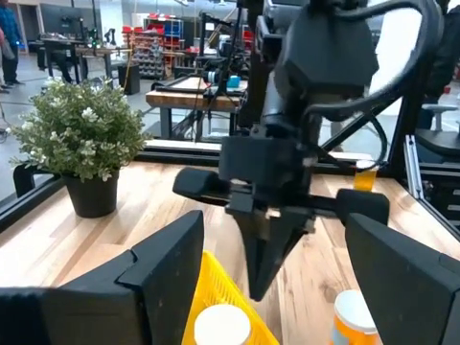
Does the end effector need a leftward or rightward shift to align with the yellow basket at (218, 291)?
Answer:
The answer is left.
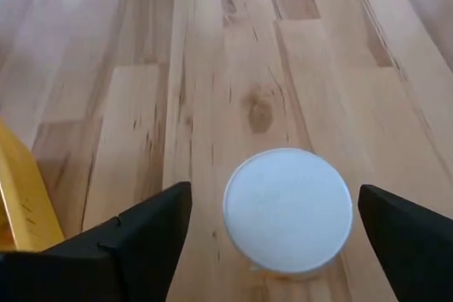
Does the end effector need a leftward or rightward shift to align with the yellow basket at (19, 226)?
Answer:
The answer is left.
